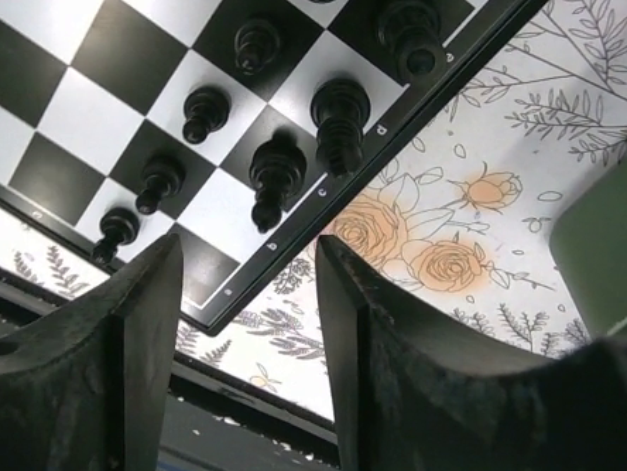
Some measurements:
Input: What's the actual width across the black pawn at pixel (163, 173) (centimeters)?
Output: 1.3 cm.
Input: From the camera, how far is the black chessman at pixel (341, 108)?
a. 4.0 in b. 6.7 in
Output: b
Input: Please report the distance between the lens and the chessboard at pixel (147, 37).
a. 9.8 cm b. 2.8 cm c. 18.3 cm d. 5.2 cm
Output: c
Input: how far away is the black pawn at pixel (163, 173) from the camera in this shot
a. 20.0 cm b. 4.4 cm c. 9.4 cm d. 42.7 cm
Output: a
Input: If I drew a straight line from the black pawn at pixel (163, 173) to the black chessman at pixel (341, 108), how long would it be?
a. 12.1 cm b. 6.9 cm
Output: b
